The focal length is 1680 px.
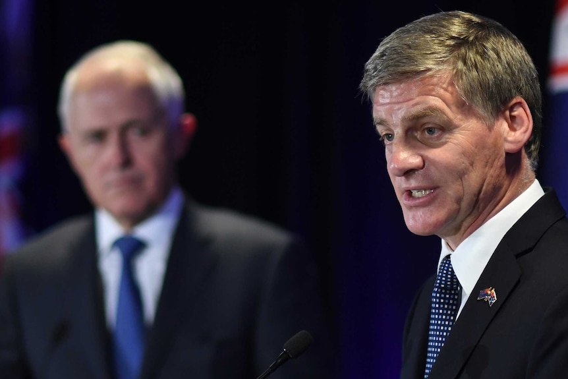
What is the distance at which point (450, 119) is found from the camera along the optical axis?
3.42 meters

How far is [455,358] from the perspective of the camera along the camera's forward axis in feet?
10.6

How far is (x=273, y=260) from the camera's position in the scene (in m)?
5.85

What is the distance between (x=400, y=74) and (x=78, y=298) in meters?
2.74

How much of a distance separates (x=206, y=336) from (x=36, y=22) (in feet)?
9.85

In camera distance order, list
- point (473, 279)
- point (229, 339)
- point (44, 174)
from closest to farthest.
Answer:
point (473, 279)
point (229, 339)
point (44, 174)

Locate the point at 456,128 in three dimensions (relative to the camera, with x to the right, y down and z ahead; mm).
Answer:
(355, -126, 3436)

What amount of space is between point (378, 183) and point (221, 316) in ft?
4.97

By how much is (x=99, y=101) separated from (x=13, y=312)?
825 mm

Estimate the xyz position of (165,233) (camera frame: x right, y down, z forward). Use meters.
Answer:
(-0.43, 0.16, 6.08)

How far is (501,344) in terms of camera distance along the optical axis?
10.2 feet

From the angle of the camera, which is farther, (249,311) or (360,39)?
(360,39)

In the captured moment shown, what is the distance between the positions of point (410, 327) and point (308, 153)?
335 cm

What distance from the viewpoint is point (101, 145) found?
19.9ft

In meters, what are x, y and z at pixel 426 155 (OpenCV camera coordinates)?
(0.29, -0.07, 3.47)

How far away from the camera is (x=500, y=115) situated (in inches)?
135

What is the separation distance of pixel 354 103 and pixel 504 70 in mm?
3671

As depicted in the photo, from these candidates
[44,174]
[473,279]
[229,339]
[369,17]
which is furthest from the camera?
[44,174]

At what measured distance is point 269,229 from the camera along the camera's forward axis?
20.0 ft

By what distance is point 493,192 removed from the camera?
11.4 feet

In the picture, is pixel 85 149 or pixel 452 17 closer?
pixel 452 17

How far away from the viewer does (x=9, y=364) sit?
5.86m

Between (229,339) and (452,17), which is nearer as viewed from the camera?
(452,17)
